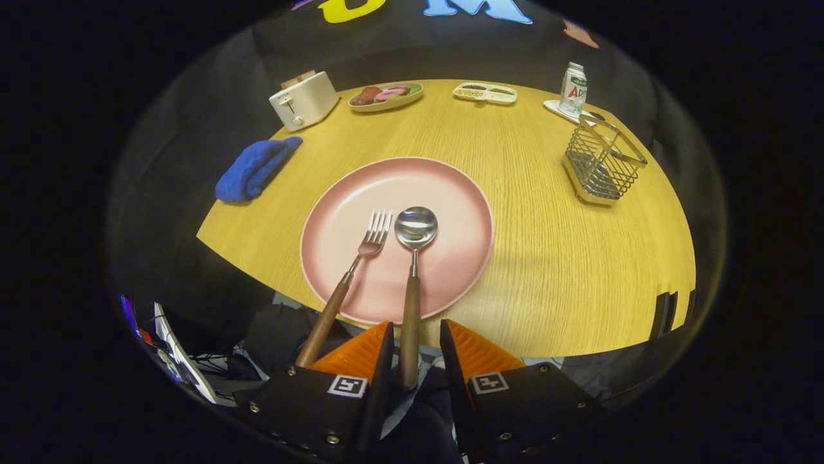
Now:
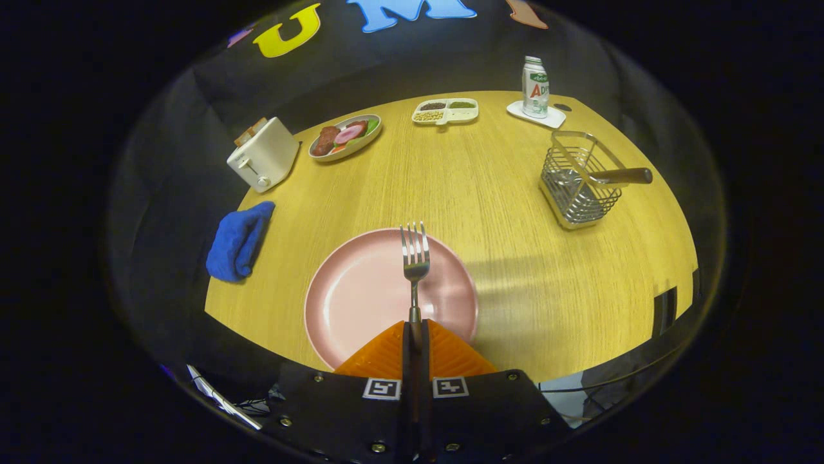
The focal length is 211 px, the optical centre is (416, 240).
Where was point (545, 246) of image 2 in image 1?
[562, 209]
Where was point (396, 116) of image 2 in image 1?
[438, 89]
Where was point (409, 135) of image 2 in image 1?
[447, 104]
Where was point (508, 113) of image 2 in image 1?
[543, 106]
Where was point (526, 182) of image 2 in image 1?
[550, 157]
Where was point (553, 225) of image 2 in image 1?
[571, 195]
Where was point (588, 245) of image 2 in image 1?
[602, 221]
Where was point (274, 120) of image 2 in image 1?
[322, 73]
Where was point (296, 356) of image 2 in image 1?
[275, 281]
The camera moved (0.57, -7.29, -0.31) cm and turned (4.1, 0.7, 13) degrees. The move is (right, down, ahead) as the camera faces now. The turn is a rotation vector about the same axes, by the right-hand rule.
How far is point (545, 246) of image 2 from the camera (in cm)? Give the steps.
Same point in image 1: (562, 209)
Lens distortion: too large to triangulate
Depth by eye ≈ 21.4 cm
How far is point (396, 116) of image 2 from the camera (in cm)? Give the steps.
Same point in image 1: (438, 89)
Lens distortion: too large to triangulate
Depth by eye ≈ 49.5 cm
